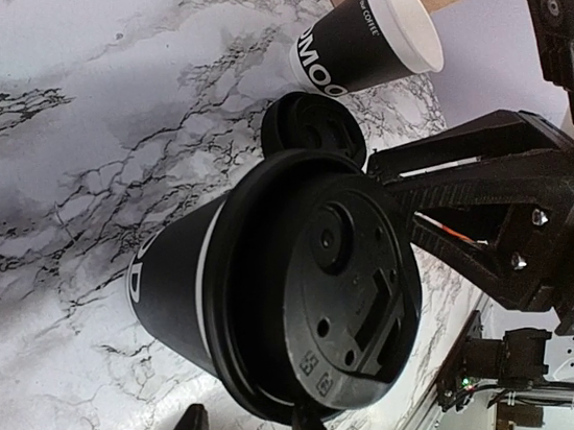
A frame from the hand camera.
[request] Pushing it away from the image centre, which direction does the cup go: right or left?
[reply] Right.
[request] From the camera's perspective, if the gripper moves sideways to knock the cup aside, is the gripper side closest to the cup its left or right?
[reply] Right.
